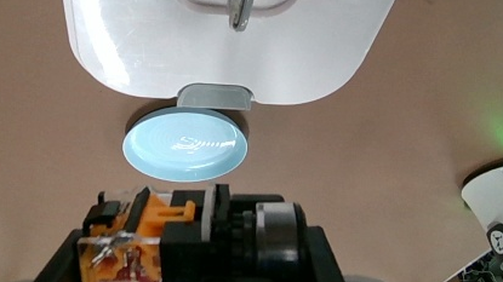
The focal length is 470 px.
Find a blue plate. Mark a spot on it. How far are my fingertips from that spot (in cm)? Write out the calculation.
Where the fingertips would meet: pixel (195, 245), depth ≈ 16.4 cm
Blue plate: pixel (179, 144), depth ≈ 70.1 cm
Ahead = object depth − fingertip depth = 70.1 − 16.4 = 53.7 cm
Right of the fingertips ≈ -5.9 cm
Down from the fingertips ≈ 4.5 cm
Total distance = √(ahead² + right² + down²) = √(53.7² + (-5.9)² + 4.5²) = 54.2 cm
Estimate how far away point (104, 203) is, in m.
0.145
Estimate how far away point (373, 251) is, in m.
1.067
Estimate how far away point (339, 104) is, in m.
0.667
